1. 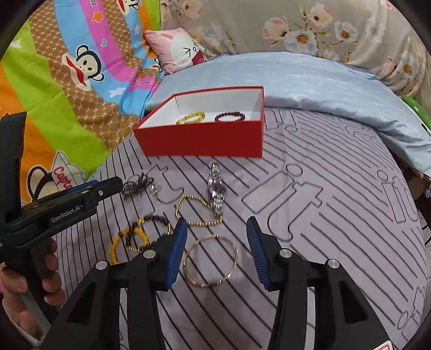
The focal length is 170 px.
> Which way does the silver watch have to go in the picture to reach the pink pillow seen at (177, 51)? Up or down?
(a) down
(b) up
b
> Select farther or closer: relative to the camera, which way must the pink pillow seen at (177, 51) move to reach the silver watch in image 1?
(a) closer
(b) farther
a
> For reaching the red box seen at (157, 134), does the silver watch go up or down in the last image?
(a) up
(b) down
a
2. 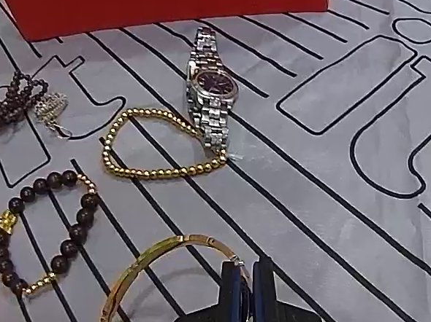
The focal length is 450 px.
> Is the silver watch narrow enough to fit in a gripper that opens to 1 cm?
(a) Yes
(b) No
b
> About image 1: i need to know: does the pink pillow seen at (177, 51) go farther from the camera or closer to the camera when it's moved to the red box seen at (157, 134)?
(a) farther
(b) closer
b
